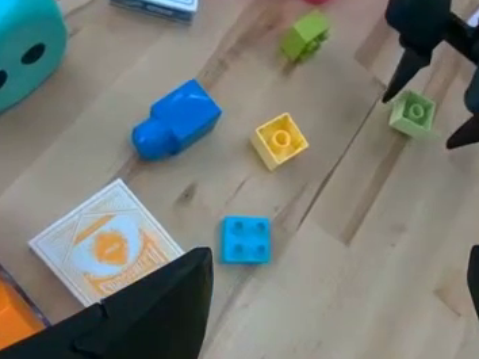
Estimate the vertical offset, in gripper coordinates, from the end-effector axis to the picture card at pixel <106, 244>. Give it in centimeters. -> down: 7.2 cm
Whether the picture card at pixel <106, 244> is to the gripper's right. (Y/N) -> N
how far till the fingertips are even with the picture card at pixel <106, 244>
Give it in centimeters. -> 14.9 cm
